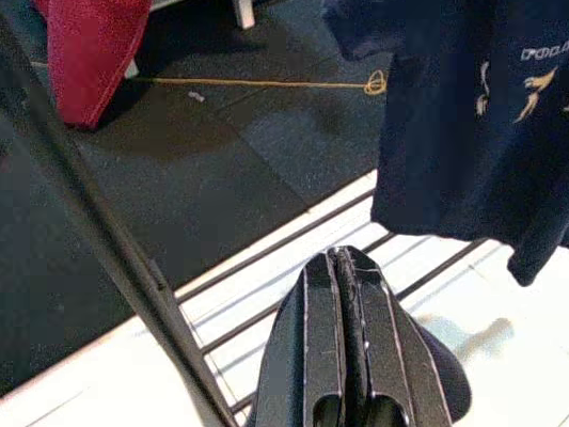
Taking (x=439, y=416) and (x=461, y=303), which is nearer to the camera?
(x=439, y=416)

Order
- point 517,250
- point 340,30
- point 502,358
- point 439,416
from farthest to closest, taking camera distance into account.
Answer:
1. point 502,358
2. point 517,250
3. point 340,30
4. point 439,416

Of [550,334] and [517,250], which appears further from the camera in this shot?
[550,334]

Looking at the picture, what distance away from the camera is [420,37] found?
15.51 inches

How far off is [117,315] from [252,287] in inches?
11.10

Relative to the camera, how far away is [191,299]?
92.2 cm

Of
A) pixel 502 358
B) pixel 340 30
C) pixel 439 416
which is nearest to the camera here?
pixel 439 416

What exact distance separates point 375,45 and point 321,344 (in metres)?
0.38

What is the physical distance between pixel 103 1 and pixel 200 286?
2.376 feet

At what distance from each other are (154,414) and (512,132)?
2.450 ft

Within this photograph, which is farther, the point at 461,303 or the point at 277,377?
the point at 461,303

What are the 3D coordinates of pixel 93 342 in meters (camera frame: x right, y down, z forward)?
(-0.382, 0.257, 0.897)

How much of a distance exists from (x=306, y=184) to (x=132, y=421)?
0.61 m

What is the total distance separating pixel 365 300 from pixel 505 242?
22.49 inches

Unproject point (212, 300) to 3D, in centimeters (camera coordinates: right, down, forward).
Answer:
(-14.7, 17.9, 91.4)

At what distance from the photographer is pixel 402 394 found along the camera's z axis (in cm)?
6.7

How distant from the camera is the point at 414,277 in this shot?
916 mm

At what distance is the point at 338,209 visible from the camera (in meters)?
0.93

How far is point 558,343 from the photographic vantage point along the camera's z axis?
822 millimetres

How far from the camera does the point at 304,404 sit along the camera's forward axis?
0.217 feet

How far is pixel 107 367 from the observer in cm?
86.7

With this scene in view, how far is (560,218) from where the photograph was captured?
497mm

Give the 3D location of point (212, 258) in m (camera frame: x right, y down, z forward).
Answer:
(-0.155, 0.098, 0.964)
